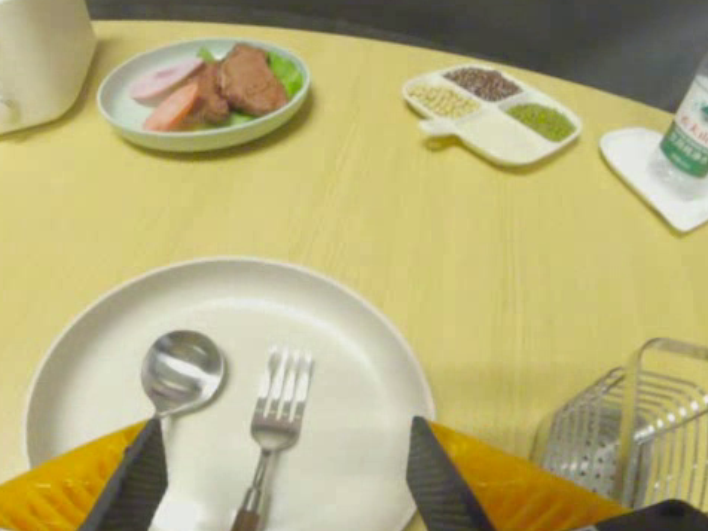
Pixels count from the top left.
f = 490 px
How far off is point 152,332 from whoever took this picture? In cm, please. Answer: 26.9 centimeters
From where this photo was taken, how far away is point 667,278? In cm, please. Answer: 35.1 centimeters
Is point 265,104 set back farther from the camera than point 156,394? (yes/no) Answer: Yes
